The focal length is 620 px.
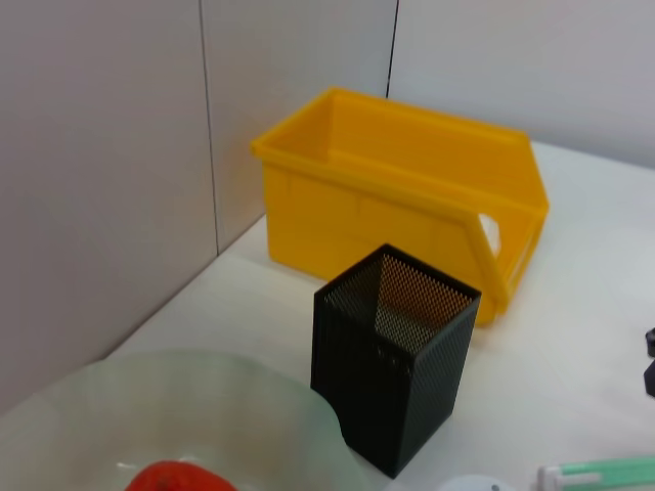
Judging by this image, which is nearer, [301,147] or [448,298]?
[448,298]

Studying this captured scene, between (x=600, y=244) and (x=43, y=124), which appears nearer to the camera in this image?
(x=43, y=124)

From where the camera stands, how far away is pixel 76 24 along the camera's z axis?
35.4 centimetres

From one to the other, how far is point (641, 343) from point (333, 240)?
259 mm

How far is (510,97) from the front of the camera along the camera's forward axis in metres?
0.809

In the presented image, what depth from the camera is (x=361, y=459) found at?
40.4cm

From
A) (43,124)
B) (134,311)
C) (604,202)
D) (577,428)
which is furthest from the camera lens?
(604,202)

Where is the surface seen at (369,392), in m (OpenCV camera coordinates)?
(0.029, 0.084, 0.366)

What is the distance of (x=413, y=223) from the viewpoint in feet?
1.505

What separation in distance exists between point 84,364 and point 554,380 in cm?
34.3

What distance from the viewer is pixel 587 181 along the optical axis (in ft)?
2.339

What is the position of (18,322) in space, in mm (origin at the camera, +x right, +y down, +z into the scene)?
(-184, 45, 385)

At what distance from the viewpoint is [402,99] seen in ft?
2.847

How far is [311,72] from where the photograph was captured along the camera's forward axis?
63.2 cm

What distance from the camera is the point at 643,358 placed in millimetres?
488

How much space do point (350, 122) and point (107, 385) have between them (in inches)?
13.00

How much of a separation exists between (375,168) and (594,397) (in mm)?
276

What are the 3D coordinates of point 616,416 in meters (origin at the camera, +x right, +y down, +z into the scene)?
(0.207, 0.118, 0.441)

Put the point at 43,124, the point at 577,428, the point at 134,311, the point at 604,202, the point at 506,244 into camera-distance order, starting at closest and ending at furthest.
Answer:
the point at 43,124, the point at 577,428, the point at 134,311, the point at 506,244, the point at 604,202

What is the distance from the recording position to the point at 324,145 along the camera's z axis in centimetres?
59.8

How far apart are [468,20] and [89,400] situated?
2.093 ft

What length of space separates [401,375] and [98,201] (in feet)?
0.746

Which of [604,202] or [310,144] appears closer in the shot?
[310,144]
